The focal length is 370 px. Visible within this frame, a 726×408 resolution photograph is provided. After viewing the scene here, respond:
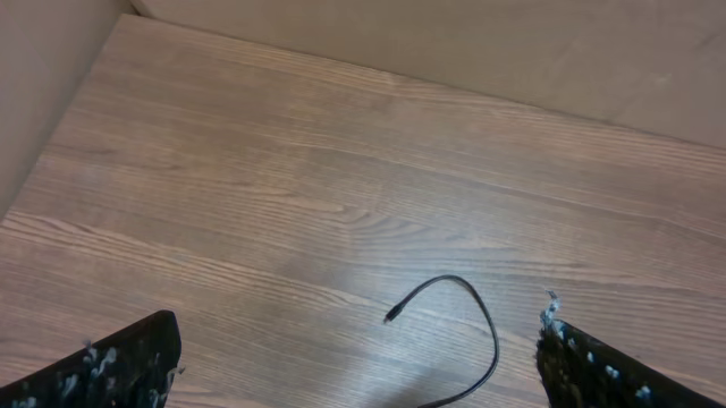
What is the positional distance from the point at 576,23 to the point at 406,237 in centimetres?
36.1

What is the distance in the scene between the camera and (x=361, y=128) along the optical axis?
602 mm

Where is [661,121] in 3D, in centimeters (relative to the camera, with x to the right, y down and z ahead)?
(48.7, -13.6, 59.7)

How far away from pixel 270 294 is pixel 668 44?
0.620 metres

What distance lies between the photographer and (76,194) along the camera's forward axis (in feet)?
1.796

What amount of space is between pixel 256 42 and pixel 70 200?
1.272 feet

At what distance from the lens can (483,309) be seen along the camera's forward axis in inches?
20.41

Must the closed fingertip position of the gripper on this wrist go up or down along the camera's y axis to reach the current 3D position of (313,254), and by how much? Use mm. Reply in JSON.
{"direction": "down", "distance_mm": 38}

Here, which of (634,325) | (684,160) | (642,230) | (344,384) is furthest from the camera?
(684,160)

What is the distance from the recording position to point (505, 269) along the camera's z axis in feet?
1.771

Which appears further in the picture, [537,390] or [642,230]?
[642,230]

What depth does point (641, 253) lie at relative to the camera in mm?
557

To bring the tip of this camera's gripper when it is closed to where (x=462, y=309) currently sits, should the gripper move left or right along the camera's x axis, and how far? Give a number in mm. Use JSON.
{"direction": "right", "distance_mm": 139}

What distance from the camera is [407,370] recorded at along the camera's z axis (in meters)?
0.491

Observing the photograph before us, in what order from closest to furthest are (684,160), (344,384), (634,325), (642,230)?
(344,384) → (634,325) → (642,230) → (684,160)

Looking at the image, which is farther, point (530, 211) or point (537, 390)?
point (530, 211)

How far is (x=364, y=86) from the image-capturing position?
0.628 meters

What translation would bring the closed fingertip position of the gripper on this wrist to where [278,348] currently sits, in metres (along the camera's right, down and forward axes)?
(-0.114, 0.159, 0.397)

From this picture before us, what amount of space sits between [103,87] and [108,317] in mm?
375

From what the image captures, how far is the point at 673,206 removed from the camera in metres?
0.584

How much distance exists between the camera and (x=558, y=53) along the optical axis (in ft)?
1.713

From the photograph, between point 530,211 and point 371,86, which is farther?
point 371,86

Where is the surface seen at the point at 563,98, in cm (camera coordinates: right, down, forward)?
(32.6, -17.5, 60.0)

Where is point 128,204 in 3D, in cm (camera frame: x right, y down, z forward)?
(-35.1, 0.0, 54.6)

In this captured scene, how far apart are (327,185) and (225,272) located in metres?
0.194

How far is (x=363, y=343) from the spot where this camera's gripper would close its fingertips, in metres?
0.432
